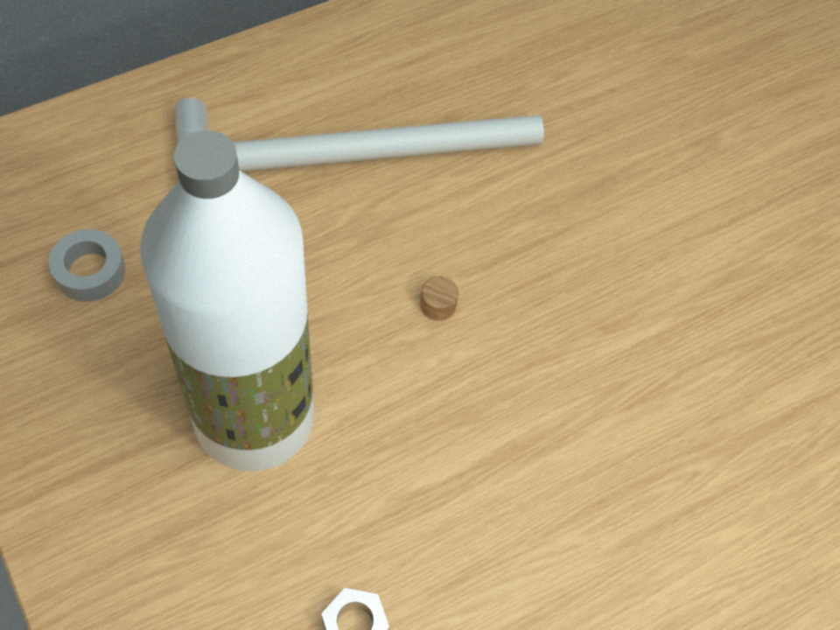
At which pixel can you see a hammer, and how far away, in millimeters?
[367, 140], 896 millimeters

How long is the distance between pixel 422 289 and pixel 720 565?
295 mm

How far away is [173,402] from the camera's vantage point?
31.52 inches

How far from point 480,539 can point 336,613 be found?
11.6 centimetres

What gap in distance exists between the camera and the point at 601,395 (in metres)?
0.82

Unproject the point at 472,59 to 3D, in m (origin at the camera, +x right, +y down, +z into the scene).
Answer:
(0.048, -0.230, 0.979)

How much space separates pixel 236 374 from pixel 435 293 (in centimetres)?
23.1

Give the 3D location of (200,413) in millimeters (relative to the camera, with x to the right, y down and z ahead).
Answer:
(-143, 64, 709)

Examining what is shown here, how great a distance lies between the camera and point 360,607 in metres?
0.73

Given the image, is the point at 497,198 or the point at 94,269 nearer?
the point at 94,269

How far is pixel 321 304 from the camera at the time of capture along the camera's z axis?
84.8 cm

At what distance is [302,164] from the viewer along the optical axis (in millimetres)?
899

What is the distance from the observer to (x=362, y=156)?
901 mm

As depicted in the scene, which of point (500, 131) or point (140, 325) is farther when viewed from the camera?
point (500, 131)

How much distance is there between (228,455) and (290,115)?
0.32m

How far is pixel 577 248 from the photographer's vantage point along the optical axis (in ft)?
2.91

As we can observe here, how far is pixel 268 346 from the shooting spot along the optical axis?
2.048 feet
